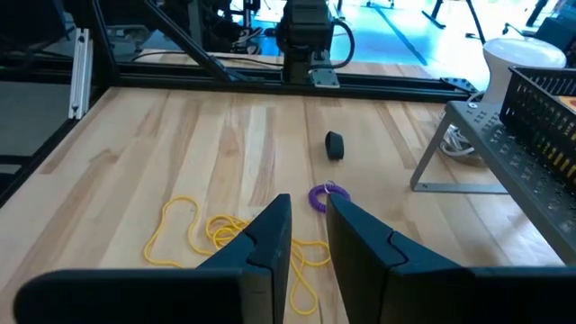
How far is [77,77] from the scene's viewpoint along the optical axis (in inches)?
18.80

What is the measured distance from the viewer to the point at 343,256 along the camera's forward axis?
0.087m

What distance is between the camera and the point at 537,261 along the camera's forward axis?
0.334 m

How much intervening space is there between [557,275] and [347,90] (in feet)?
1.868

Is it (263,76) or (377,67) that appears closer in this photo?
(263,76)

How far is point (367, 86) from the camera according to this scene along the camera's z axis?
23.29 inches

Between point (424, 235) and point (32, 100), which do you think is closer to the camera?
point (424, 235)

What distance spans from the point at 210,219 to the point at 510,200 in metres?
0.408

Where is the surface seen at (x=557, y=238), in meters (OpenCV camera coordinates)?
(0.186, 0.054, 0.198)

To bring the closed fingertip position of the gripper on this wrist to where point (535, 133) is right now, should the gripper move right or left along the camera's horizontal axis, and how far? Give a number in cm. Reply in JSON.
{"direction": "right", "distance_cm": 21.0}

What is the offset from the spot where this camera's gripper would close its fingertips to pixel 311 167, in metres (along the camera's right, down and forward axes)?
(0.027, -0.007, 0.317)

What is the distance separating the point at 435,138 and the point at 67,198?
45.3 cm

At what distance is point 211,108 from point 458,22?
13.745 feet

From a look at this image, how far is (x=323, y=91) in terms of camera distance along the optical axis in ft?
1.888

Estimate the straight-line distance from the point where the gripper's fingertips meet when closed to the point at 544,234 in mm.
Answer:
203

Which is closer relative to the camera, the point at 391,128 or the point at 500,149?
the point at 500,149

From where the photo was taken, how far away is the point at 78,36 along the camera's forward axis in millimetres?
481

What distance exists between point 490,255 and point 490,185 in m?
0.126

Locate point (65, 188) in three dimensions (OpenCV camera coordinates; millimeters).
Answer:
(-278, 36, 364)

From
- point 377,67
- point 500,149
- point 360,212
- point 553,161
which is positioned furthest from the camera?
point 377,67

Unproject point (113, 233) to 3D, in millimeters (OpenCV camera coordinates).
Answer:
(-191, 82, 322)

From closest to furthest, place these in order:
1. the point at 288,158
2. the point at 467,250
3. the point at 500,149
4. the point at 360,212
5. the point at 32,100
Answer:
1. the point at 360,212
2. the point at 500,149
3. the point at 467,250
4. the point at 288,158
5. the point at 32,100

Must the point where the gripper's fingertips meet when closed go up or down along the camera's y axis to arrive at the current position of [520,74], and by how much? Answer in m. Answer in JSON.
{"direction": "up", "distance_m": 0.097}

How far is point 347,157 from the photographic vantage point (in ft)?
1.473

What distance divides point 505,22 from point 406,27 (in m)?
1.157

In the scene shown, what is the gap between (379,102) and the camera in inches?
22.93

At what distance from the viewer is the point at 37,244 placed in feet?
1.001
